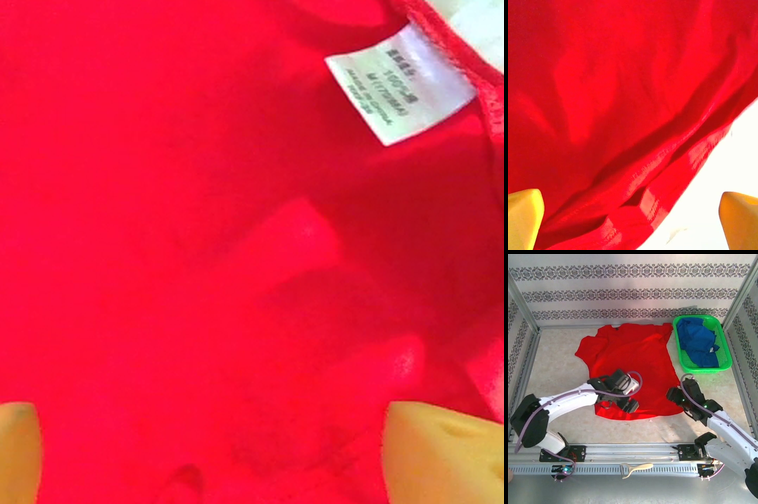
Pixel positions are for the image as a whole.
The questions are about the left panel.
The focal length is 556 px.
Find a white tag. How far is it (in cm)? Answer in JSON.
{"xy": [399, 79], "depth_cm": 16.0}
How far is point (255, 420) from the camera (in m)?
0.173
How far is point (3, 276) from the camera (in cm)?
22.5
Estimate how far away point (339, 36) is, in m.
0.176
